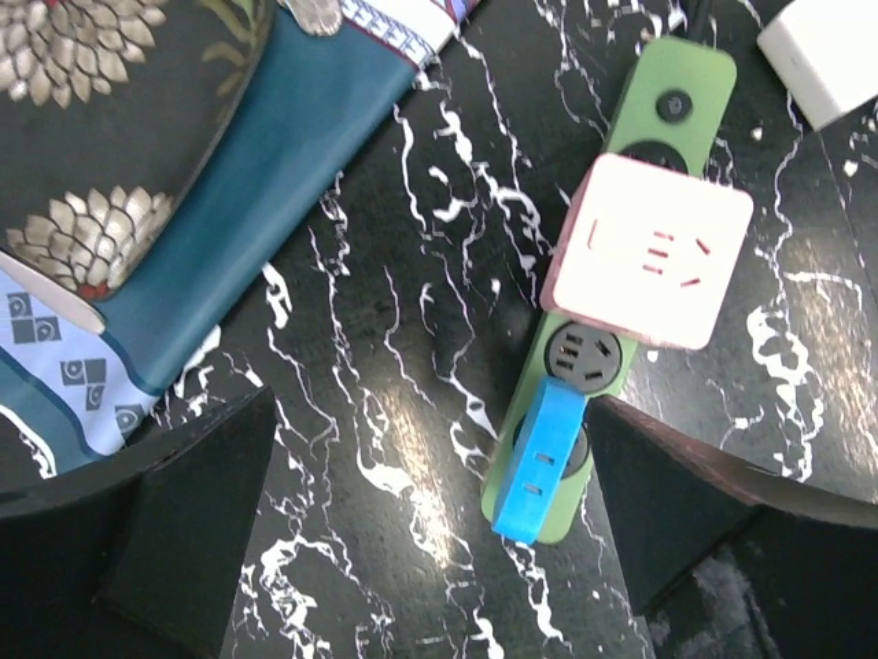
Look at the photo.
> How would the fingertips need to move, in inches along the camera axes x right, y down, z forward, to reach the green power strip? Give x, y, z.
(4.5, -5.4, 3.9)
